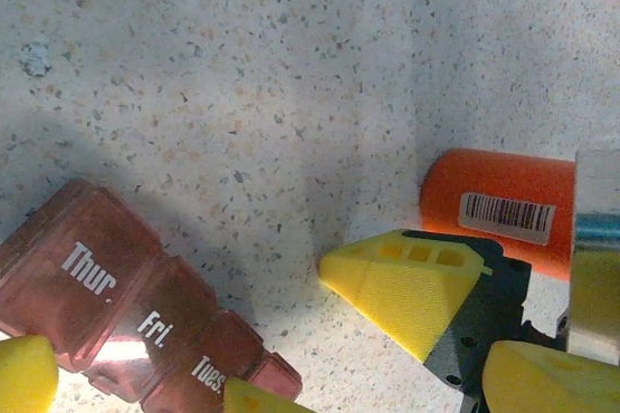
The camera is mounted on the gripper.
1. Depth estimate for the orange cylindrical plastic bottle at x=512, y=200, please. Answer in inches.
7.4
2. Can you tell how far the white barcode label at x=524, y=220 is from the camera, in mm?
183
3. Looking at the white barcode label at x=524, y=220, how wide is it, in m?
0.016
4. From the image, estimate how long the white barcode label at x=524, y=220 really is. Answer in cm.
3.8
